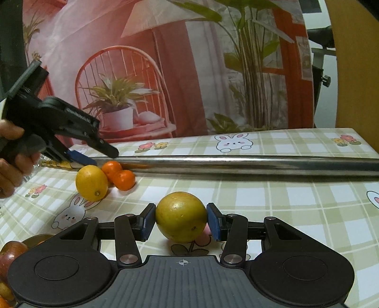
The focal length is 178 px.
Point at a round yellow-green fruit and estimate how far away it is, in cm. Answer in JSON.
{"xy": [181, 217], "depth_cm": 12.4}
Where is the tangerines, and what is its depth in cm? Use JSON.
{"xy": [123, 179], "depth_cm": 26.1}
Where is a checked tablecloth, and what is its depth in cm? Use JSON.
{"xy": [284, 208], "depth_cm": 17.0}
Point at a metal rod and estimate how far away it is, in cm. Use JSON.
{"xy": [237, 163], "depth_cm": 22.7}
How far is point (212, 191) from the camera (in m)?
0.225
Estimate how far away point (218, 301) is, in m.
0.037
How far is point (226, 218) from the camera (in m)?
0.103
